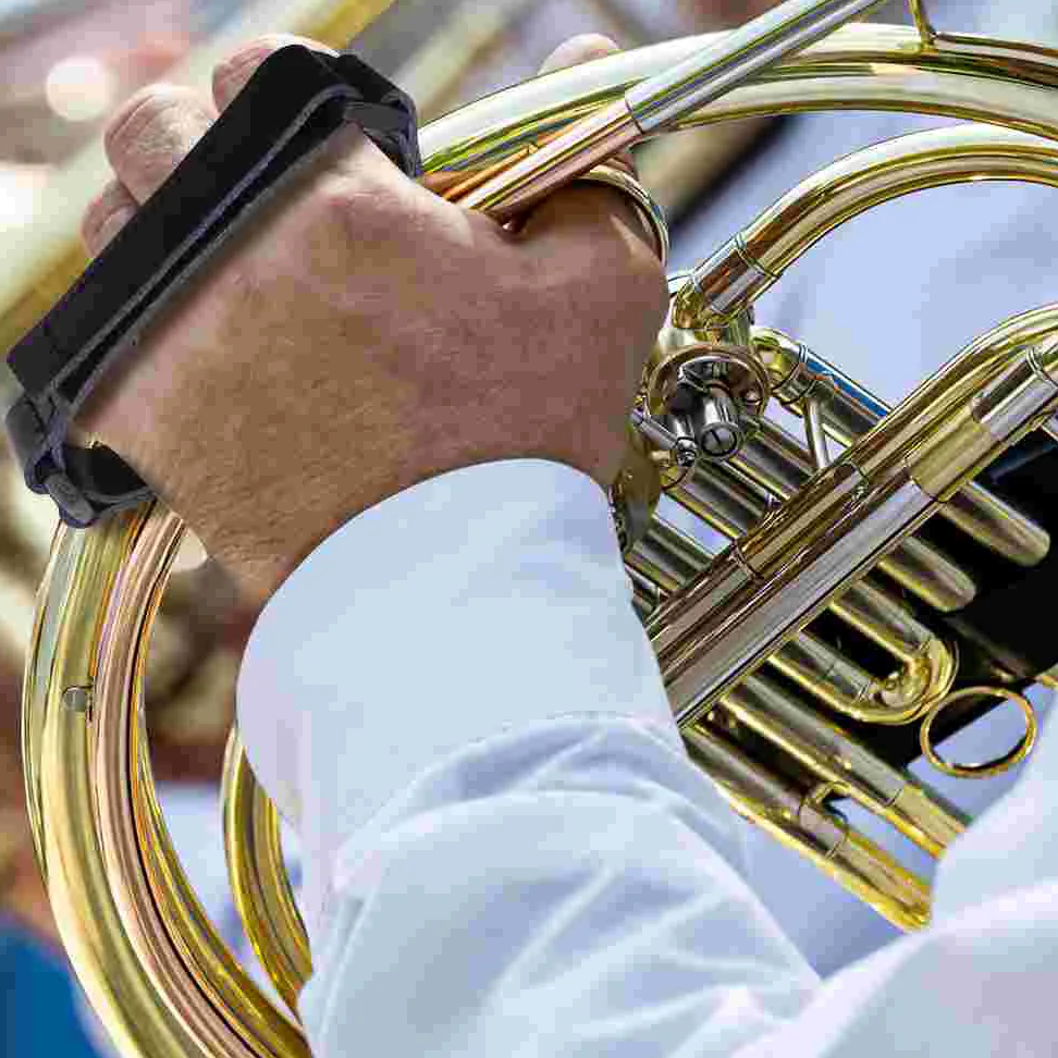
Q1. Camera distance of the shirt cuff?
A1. Roughly 25.7 inches

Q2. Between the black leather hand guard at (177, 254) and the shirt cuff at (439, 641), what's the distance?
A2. Roughly 4.1 inches

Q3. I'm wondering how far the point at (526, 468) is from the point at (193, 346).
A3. Roughly 3.0 inches

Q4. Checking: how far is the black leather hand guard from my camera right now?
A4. Roughly 27.2 inches

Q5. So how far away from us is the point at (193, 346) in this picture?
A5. Roughly 27.3 inches

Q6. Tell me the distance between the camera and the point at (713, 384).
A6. Roughly 30.0 inches

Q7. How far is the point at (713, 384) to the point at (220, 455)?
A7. Roughly 5.3 inches

